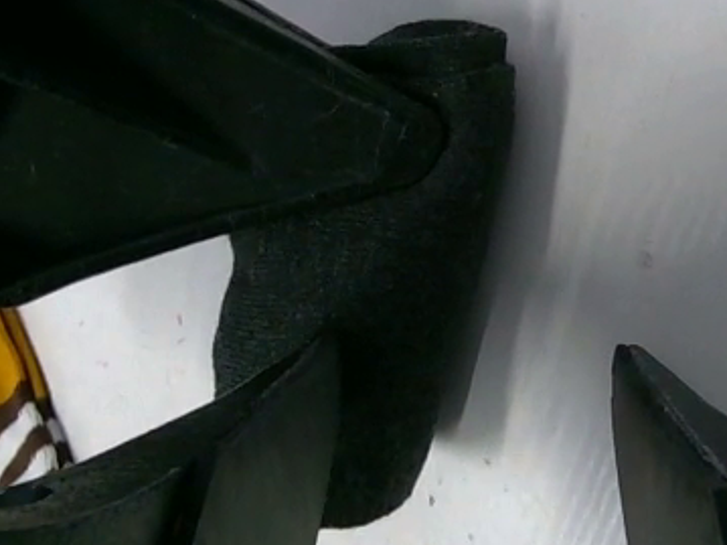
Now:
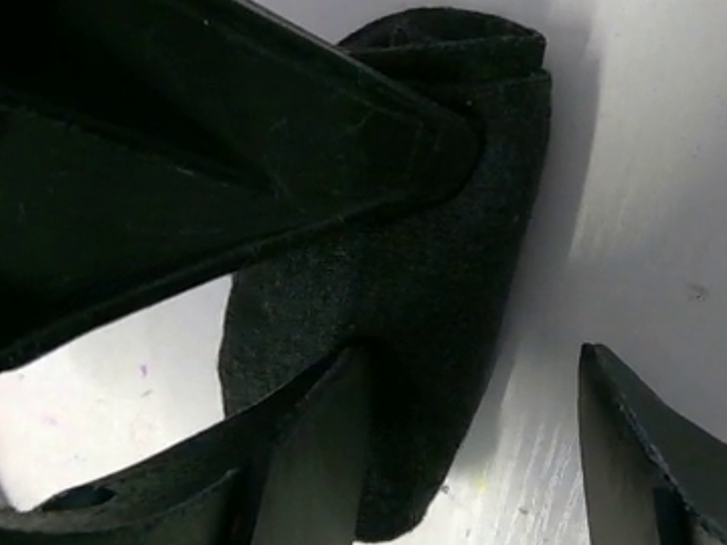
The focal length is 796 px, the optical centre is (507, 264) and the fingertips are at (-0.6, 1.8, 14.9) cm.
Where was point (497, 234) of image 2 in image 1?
[460, 207]
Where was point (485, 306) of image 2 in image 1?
[451, 274]
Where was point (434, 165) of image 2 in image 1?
[400, 151]
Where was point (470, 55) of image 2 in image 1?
[436, 50]
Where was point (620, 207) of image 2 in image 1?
[589, 187]
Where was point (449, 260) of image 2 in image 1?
[413, 228]
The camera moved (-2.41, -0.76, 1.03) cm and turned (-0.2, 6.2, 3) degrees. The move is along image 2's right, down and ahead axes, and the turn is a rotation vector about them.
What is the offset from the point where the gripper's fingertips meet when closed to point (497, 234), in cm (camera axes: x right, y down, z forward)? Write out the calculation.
In image 1: (460, 207)
Lens distortion: small
Corrected for the turn = (460, 207) rotated by (0.2, -6.2, -3) degrees = (370, 208)
Disparity in x = 370 − 497 = -127 px
Pixels from centre = 370 − 507 = -137 px
Depth = (focal length × move right − pixels from centre × move ahead) ÷ disparity = (796 × (-2.41) − (-137) × 1.03) ÷ (-127) = (-1918.36 − (-141.11)) ÷ (-127) = -1777.25 ÷ (-127) = 14.0 cm
Right of the camera = (x − centre x) × depth ÷ focal length = (497 − 507) × 14.0 ÷ 796 = -0.2 cm
Down from the camera = (y − centre y) × depth ÷ focal length = (234 − 264) × 14.0 ÷ 796 = -0.5 cm
Offset = (right, down, depth) − fingertips = (-0.2, -0.5, 14.0) − (-0.6, 1.8, 14.9) = (0.4, -2.3, -0.9) cm
Between the fingers? no
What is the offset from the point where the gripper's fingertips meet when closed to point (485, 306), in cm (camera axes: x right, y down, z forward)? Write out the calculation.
In image 1: (451, 274)
Lens distortion: small
Corrected for the turn = (451, 274) rotated by (0.2, -6.2, -3) degrees = (364, 277)
Disparity in x = 364 − 485 = -121 px
Pixels from centre = 364 − 507 = -143 px
Depth = (focal length × move right − pixels from centre × move ahead) ÷ disparity = (796 × (-2.41) − (-143) × 1.03) ÷ (-121) = (-1918.36 − (-147.29)) ÷ (-121) = -1771.07 ÷ (-121) = 14.6 cm
Right of the camera = (x − centre x) × depth ÷ focal length = (485 − 507) × 14.6 ÷ 796 = -0.4 cm
Down from the camera = (y − centre y) × depth ÷ focal length = (306 − 264) × 14.6 ÷ 796 = 0.8 cm
Offset = (right, down, depth) − fingertips = (-0.4, 0.8, 14.6) − (-0.6, 1.8, 14.9) = (0.2, -1.0, -0.3) cm
Between the fingers? maybe
